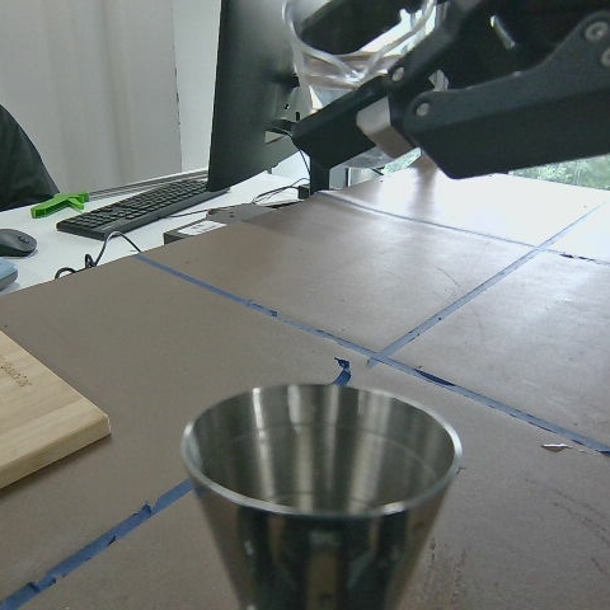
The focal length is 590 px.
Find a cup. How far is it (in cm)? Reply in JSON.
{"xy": [322, 482], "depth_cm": 16.8}
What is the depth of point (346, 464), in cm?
16.6
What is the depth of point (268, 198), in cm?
143.3
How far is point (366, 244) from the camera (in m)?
0.840
